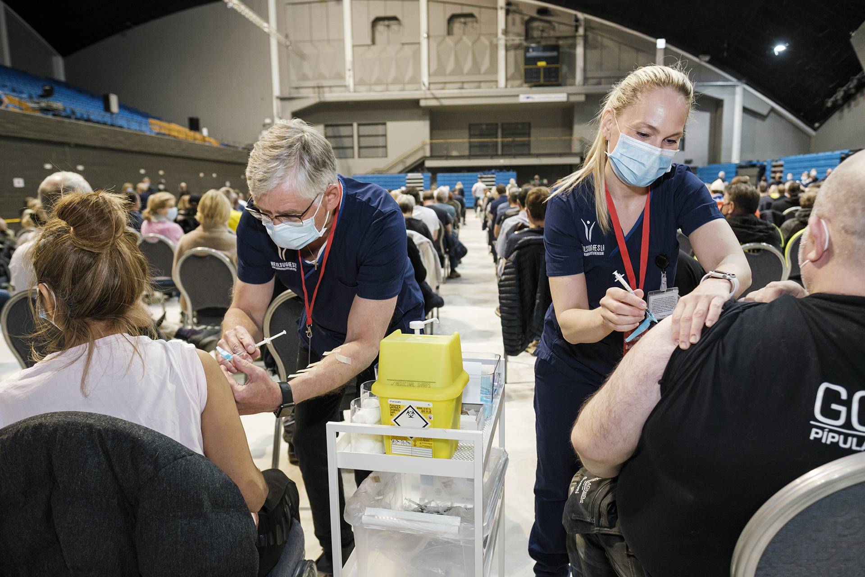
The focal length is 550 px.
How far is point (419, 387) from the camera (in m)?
1.11
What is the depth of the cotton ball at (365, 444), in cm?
121.7
